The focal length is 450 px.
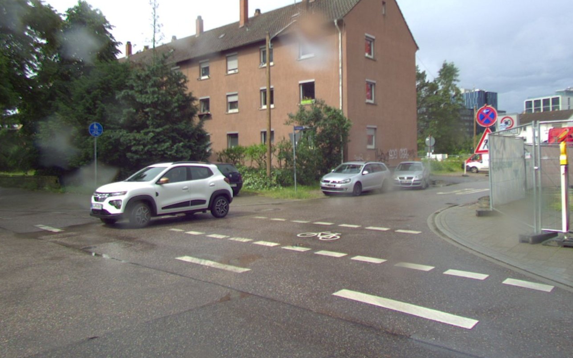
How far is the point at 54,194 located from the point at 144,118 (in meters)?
5.64

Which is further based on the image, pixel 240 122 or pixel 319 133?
pixel 240 122

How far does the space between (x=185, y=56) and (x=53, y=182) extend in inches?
665

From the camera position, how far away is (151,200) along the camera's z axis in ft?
34.8

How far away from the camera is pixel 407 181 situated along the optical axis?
22937 mm

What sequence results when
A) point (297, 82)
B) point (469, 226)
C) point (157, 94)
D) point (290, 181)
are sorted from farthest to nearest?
point (297, 82)
point (290, 181)
point (157, 94)
point (469, 226)

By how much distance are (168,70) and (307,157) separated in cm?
936

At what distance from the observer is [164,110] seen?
22.2m

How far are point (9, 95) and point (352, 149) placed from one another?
64.3 feet

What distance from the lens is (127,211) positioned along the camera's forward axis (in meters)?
10.0

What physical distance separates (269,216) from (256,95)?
63.3ft

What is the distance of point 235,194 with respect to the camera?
1238 cm

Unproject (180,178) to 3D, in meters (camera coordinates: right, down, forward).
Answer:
(-2.71, -0.02, 11.43)

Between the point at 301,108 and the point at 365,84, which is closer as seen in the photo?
the point at 301,108

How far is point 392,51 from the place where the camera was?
29.3 m

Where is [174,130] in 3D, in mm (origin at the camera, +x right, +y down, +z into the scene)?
(-5657, -2395, 22425)

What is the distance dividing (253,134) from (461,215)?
20.5 metres

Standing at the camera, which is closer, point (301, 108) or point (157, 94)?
point (157, 94)

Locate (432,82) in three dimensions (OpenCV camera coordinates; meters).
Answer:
(24.55, -15.74, 74.11)

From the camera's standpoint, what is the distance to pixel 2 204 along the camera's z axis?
53.3 feet

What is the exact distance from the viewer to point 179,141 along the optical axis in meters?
24.0

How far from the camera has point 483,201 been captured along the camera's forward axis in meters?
14.9

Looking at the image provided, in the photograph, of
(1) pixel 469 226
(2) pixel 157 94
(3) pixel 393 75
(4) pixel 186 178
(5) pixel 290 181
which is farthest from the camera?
(3) pixel 393 75
